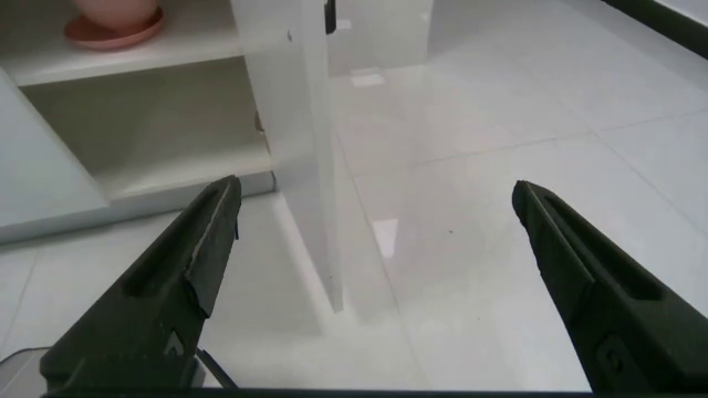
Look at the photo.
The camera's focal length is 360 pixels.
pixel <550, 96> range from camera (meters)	1.24
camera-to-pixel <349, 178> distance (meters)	1.00
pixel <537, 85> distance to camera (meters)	1.28
